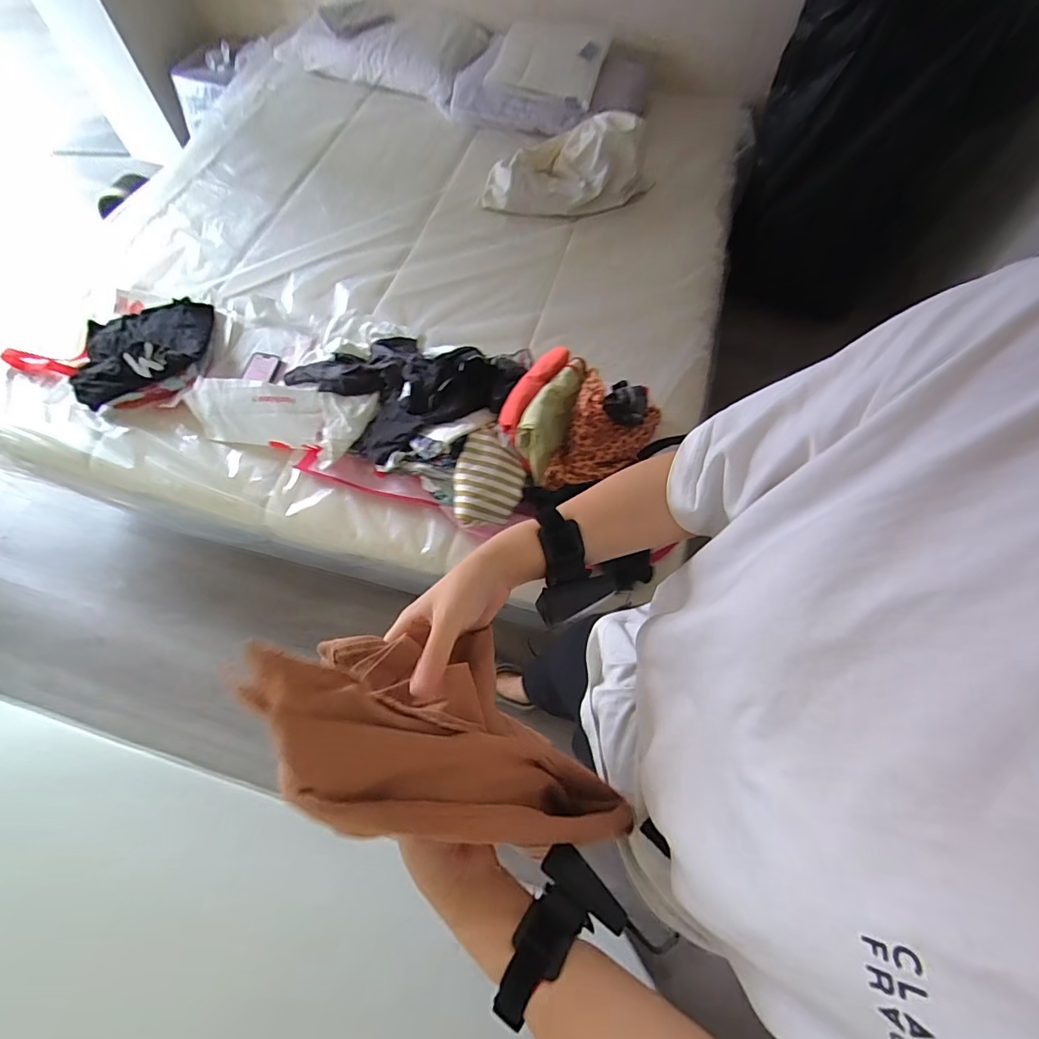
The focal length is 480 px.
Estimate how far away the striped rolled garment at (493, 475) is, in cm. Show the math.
Edge pixels: (490, 424), (490, 525)
True size: about 20.1 cm
Size in pixels = 525 - 424 = 101 px
Depth = focal length * true size / size in pixels = 480 * 20.1 / 101 = 95.5 cm
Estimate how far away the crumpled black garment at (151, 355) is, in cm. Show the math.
Edge pixels: (69, 379), (211, 344)
True size: about 35.6 cm
Size in pixels = sqrt((211 - 69)^2 + (379 - 344)^2) = 146 px
Depth = focal length * true size / size in pixels = 480 * 35.6 / 146 = 117.0 cm
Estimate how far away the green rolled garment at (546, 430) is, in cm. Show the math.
Edge pixels: (582, 360), (527, 469)
True size: about 24.8 cm
Size in pixels = sqrt((582 - 527)^2 + (469 - 360)^2) = 122 px
Depth = focal length * true size / size in pixels = 480 * 24.8 / 122 = 97.6 cm
